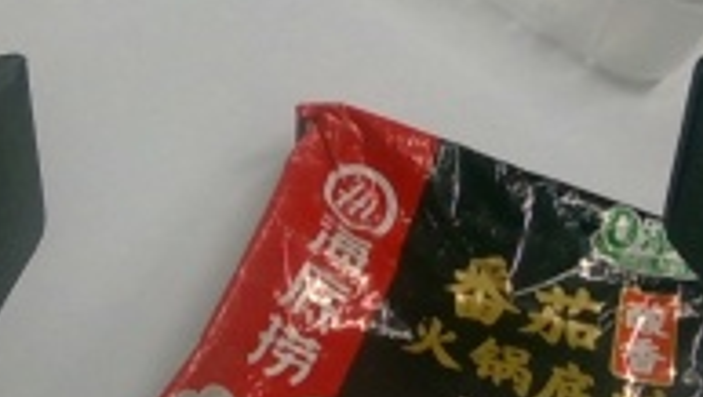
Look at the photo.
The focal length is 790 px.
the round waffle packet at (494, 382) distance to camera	Can't see any round waffle packet
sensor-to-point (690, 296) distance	26 cm
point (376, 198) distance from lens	27 cm
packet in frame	Y
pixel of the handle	Can't see any handle
